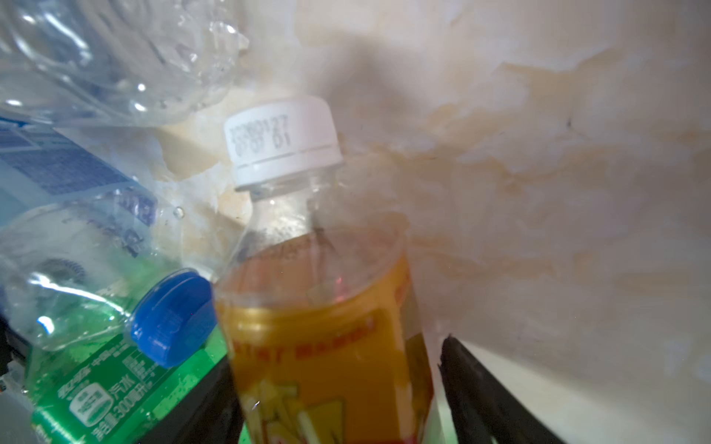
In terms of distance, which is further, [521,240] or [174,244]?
[174,244]

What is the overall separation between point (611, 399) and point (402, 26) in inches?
5.62

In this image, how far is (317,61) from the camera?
0.289 feet

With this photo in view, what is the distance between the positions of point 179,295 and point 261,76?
87 millimetres

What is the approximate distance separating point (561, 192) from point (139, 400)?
7.27 inches

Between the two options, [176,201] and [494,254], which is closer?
[494,254]

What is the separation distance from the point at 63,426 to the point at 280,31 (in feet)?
0.550

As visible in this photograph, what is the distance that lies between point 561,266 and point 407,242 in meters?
0.051

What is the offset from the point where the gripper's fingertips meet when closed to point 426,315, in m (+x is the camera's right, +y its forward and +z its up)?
(0.035, 0.010, 0.010)

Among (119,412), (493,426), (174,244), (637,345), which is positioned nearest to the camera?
(493,426)

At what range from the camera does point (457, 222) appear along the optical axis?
3.55 inches

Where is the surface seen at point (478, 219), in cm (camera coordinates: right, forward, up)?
(4.7, 8.8, -0.3)

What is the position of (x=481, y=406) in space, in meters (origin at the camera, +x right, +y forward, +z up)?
(0.037, 0.067, -0.050)

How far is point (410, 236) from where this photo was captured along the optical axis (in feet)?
0.318

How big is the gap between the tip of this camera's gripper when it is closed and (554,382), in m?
0.082

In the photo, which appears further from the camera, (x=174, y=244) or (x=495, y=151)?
(x=174, y=244)

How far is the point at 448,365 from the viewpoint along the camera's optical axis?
3.51 inches

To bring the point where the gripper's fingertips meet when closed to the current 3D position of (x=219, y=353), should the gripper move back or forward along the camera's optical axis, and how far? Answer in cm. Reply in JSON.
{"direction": "forward", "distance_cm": 5.7}

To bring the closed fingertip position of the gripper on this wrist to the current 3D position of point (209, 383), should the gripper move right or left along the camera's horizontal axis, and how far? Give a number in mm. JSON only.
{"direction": "left", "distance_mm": 39}

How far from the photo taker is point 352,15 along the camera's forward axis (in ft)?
0.265

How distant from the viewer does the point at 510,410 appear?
0.060 metres

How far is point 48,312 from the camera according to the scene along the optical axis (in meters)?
0.093

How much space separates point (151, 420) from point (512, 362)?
0.516 ft

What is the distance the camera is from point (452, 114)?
8.1 centimetres

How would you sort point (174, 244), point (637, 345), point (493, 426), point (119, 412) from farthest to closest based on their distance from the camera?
point (174, 244), point (119, 412), point (637, 345), point (493, 426)

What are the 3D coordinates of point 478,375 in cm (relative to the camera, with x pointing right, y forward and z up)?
(3.9, 7.2, -4.5)

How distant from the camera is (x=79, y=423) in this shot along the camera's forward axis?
3.97 inches
